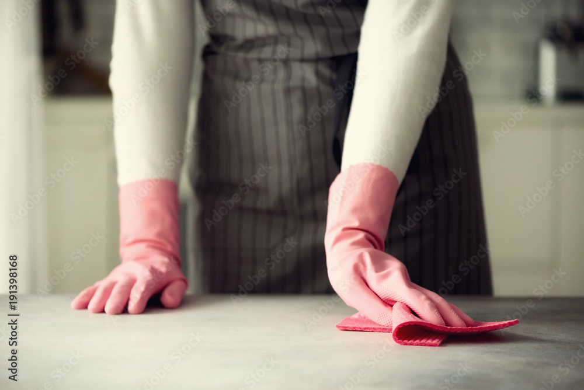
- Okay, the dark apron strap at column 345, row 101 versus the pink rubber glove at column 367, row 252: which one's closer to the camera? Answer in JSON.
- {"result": "pink rubber glove"}
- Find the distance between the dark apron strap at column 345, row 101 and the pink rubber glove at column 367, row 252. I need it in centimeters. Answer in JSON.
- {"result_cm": 34.4}
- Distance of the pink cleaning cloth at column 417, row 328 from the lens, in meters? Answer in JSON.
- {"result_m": 1.002}
